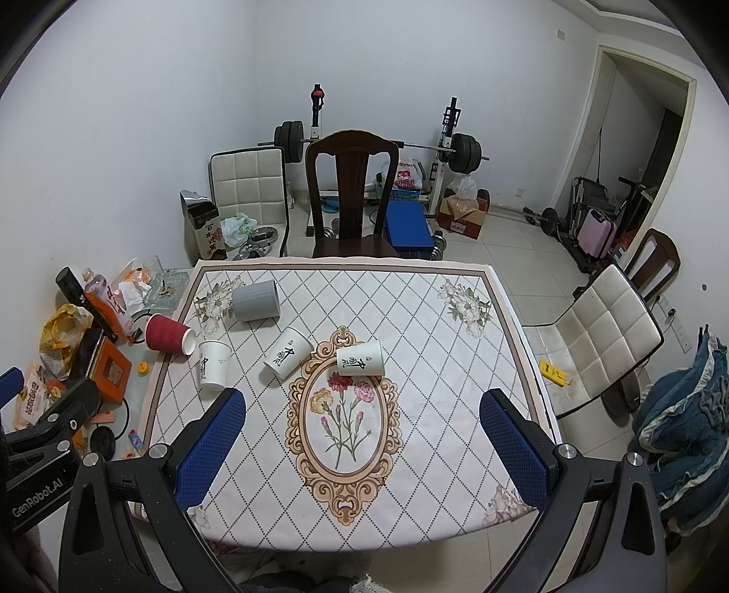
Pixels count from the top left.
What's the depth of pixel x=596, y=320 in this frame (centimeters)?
85.2 cm
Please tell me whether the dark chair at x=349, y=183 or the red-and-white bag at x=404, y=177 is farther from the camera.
The red-and-white bag
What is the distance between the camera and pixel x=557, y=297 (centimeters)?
186.7 cm
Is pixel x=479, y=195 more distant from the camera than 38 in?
Yes
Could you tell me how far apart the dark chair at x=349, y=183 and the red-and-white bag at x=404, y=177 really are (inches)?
37.0 in
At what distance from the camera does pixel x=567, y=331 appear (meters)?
1.002 m
